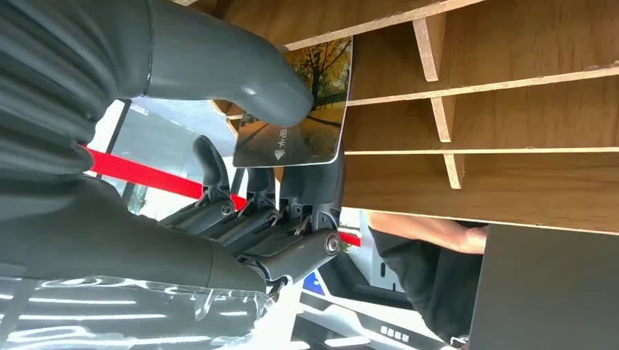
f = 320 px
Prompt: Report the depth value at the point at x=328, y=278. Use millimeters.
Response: 1004 mm

